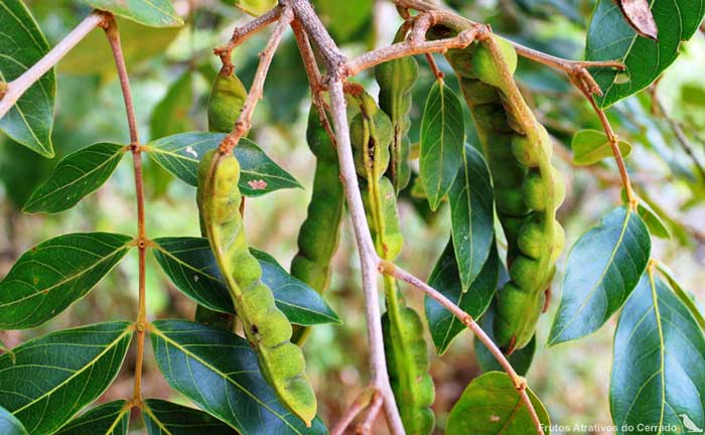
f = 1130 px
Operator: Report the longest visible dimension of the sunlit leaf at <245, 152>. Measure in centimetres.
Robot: 6.3
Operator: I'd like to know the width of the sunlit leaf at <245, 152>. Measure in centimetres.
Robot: 2.3
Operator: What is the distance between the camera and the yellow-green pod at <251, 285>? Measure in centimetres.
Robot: 40.4
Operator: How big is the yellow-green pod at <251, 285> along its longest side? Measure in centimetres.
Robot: 10.1
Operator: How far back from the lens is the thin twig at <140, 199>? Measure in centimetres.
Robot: 46.1
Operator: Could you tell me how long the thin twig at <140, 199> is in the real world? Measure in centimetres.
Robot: 16.3
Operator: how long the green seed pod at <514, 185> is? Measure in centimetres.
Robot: 12.4
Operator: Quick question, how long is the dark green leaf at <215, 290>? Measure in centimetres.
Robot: 7.7
